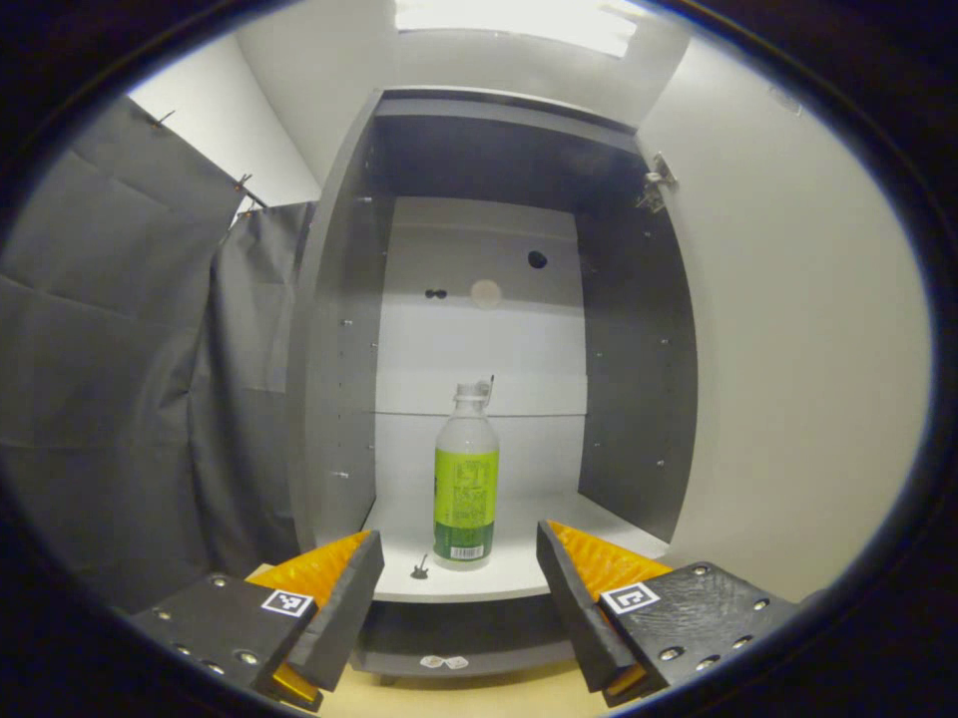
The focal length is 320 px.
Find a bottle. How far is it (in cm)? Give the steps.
Pixel: (469, 440)
Opposite edges: (435, 471), (496, 475)
Size in the image = sqrt((496 - 435)^2 + (475 - 471)^2) = 61 px
True size: about 5.6 cm
Distance = focal length * true size / size in the image = 320 * 5.6 / 61 = 29.4 cm
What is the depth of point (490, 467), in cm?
27.9
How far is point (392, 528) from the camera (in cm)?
37.9
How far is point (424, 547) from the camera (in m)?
0.325
